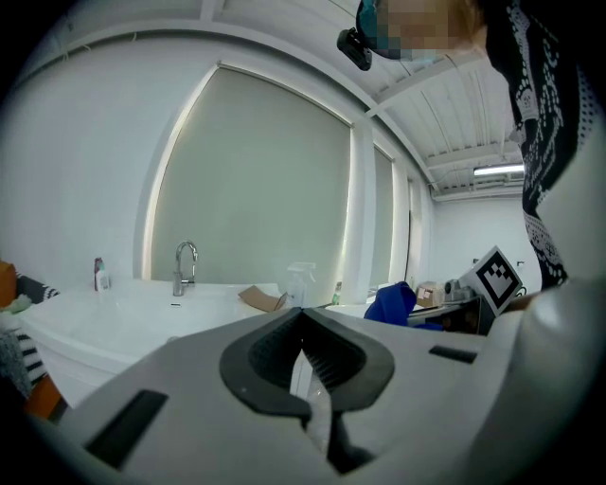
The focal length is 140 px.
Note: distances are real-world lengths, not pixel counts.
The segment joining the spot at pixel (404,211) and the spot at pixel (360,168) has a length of 4.2 ft.
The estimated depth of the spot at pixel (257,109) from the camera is 3.1 ft.
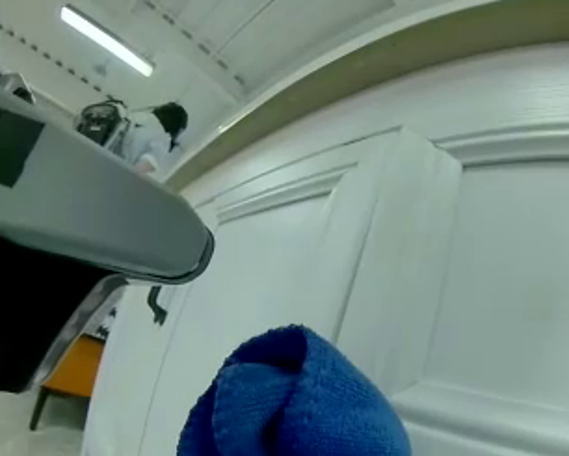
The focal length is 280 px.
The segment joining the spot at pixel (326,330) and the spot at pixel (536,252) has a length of 0.4 ft.
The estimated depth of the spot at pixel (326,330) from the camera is 0.5 ft.
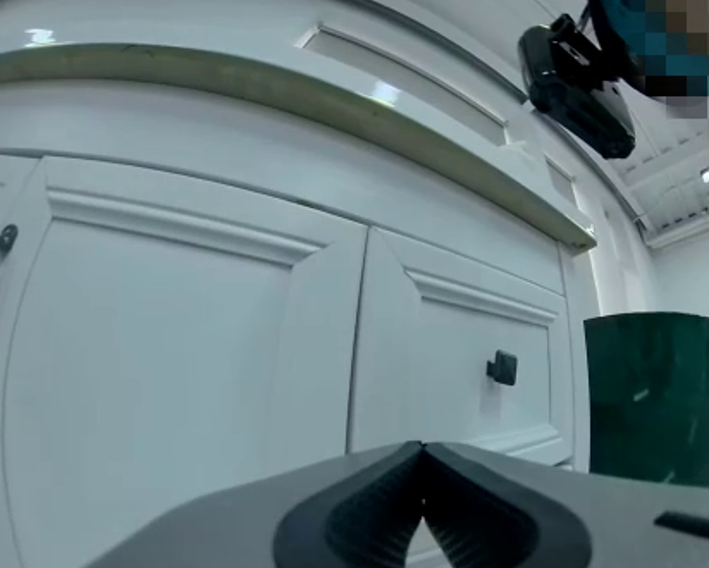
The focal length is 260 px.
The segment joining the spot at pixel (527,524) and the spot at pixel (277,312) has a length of 0.6 ft.
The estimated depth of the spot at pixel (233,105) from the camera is 0.7 ft.
